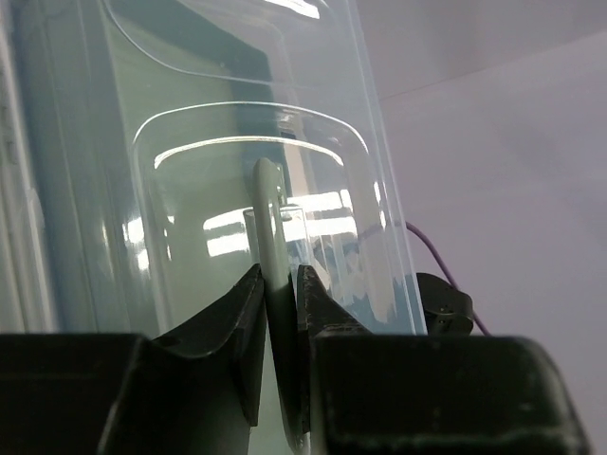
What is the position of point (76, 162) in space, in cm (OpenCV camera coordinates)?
(-9.5, -3.0, 16.0)

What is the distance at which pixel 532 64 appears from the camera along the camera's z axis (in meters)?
0.680

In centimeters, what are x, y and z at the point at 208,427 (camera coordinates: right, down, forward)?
(-1.5, 3.3, 6.2)

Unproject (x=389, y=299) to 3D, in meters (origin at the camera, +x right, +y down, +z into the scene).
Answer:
(0.063, 0.046, 0.254)

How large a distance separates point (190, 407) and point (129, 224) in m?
0.131

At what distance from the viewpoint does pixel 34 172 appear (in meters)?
0.149

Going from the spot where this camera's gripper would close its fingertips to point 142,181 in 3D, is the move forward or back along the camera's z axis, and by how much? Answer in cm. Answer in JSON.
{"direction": "forward", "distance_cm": 2.4}

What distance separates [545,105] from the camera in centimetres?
68.0

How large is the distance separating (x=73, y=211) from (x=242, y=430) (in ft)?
0.402

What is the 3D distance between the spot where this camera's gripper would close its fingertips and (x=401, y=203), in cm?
71.2

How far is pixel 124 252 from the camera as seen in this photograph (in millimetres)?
166

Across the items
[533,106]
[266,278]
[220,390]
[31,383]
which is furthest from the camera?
[533,106]

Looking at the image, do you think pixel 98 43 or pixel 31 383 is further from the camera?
pixel 98 43

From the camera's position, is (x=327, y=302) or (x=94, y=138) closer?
(x=327, y=302)

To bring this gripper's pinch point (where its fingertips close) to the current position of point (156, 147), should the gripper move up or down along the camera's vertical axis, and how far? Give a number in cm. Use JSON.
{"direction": "up", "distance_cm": 5.7}

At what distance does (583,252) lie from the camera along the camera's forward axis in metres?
0.682

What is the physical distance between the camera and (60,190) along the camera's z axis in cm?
15.5

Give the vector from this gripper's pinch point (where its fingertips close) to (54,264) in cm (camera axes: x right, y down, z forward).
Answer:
(-9.4, -0.3, 0.2)

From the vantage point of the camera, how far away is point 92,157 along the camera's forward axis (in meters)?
0.163

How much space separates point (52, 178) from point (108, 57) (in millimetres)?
61

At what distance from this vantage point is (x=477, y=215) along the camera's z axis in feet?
2.471

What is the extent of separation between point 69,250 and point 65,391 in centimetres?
14.6

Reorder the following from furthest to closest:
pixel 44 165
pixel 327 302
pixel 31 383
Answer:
pixel 44 165 → pixel 327 302 → pixel 31 383

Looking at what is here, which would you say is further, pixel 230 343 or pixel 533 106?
pixel 533 106

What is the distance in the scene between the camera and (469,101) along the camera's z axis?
73.3 cm

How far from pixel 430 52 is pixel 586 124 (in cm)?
31.2
